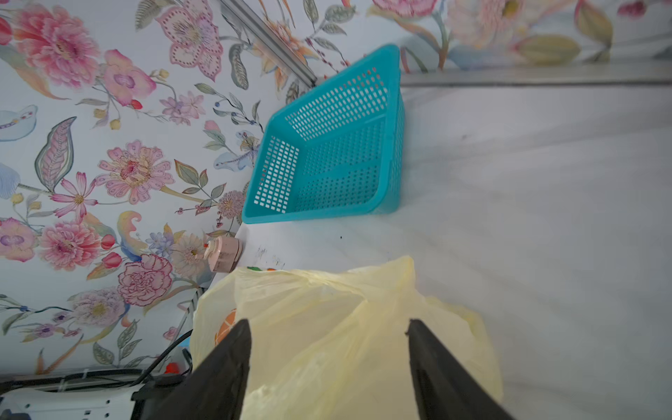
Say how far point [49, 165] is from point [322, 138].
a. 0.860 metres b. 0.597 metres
b.
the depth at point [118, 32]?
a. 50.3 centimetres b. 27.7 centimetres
a.
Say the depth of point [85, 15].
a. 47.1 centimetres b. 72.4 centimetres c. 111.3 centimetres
a.
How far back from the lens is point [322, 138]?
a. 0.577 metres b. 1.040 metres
a.
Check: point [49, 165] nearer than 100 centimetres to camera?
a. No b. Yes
b.
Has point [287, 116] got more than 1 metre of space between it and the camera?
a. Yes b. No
b.
